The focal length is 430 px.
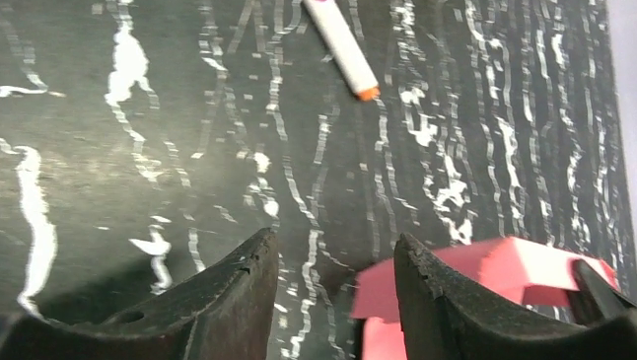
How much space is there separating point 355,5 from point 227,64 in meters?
0.103

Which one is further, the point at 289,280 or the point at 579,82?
the point at 579,82

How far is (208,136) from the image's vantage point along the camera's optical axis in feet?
0.614

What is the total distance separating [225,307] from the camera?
85 millimetres

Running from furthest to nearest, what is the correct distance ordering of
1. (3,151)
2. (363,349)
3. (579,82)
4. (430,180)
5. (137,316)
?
(579,82)
(430,180)
(363,349)
(3,151)
(137,316)

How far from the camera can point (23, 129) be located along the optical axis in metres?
0.144

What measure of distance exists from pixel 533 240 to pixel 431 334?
1.167 ft

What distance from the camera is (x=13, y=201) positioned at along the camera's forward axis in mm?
141

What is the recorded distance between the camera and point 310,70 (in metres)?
0.229

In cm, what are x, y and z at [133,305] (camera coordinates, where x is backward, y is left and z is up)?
(-16.1, 6.9, -4.7)

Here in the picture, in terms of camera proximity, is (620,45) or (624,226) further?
(620,45)

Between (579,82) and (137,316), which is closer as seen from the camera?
(137,316)

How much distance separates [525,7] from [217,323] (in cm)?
46.7

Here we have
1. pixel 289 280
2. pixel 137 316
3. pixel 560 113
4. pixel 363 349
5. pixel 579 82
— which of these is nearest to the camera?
pixel 137 316

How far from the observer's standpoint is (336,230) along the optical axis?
9.08 inches

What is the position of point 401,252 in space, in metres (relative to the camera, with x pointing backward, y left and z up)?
(-0.128, -0.025, -0.022)

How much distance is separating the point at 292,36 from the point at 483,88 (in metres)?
0.201

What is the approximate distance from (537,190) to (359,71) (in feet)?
0.877

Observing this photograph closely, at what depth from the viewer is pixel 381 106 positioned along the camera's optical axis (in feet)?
0.867

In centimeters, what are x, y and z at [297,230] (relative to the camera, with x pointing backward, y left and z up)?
(-21.3, 1.0, -2.5)

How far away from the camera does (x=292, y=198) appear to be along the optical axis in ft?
0.700

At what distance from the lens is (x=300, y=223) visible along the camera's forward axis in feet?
0.705

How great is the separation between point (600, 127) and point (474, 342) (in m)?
0.630
